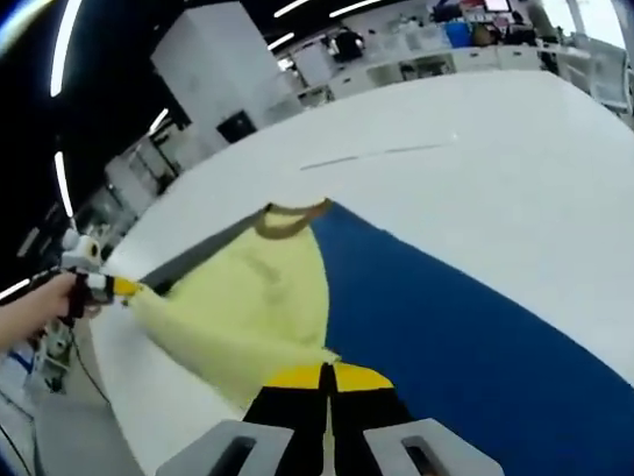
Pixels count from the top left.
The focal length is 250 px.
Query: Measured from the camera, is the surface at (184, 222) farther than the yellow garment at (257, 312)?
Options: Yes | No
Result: Yes
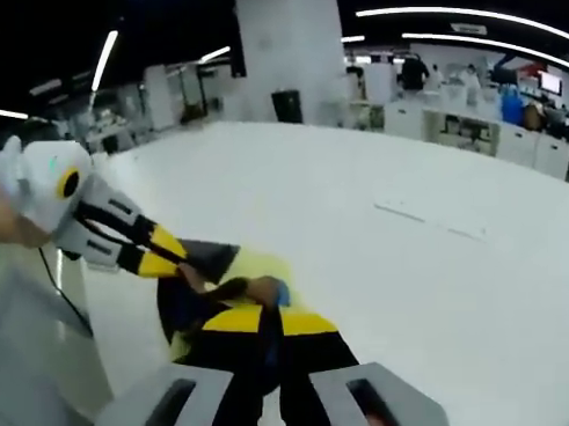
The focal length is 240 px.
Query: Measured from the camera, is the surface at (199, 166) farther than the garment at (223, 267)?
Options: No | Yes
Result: Yes
